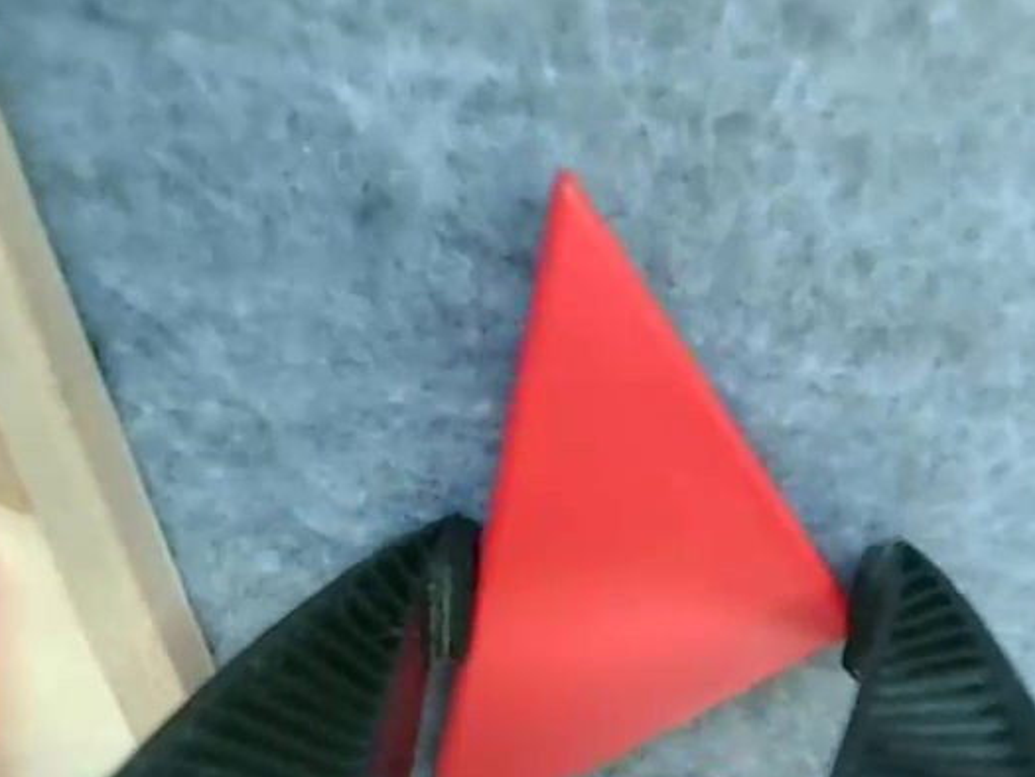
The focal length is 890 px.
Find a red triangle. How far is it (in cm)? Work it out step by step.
Location: (653, 580)
Opposite edges: (495, 508), (831, 576)
Size in the image = √((831 - 495)² + (576 - 508)²) = 343 px
Actual size ≈ 4.1 cm
Distance from the camera = focal length · actual size / size in the image = 890 · 4.1 / 343 = 10.6 cm
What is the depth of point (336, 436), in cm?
10.9
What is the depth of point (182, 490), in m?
0.11
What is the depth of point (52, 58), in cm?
9.3
